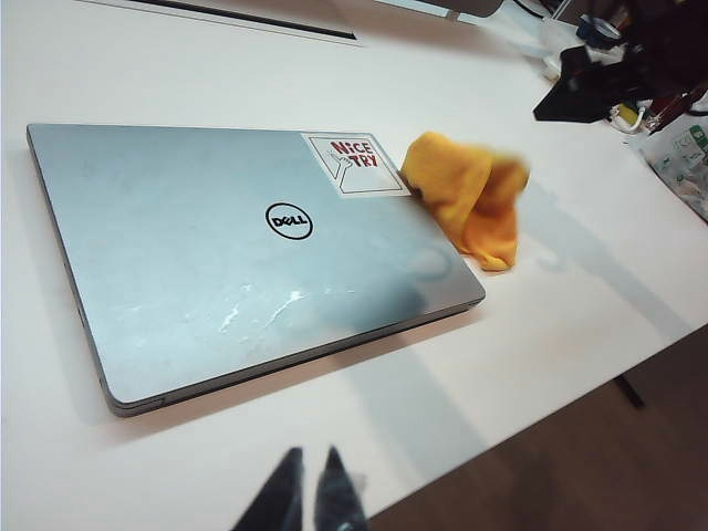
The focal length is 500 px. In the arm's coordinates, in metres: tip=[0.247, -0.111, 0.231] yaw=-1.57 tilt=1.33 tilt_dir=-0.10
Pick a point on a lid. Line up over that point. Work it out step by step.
Lid: pixel (220, 237)
Where the gripper would land: below the image
Error right in the image: about -0.035 m
Error up in the image: about 0.239 m
Image right, in the arm's axes = (cos(yaw), sin(yaw)) = (cos(-1.57), sin(-1.57)) = (0.001, -1.000)
Image up, in the arm's axes = (-sin(yaw), cos(yaw)) = (1.000, 0.001)
Move = error right * image right + error up * image up = -0.035 * (0.001, -1.000) + 0.239 * (1.000, 0.001) = (0.239, 0.035) m
New position = tip + move = (0.247, -0.111) + (0.239, 0.035) = (0.486, -0.076) m
Distance to move = sqrt(0.239^2 + 0.035^2) = 0.242 m
Lined up already (within 0.02 m)? 0.242 >= 0.02, so no
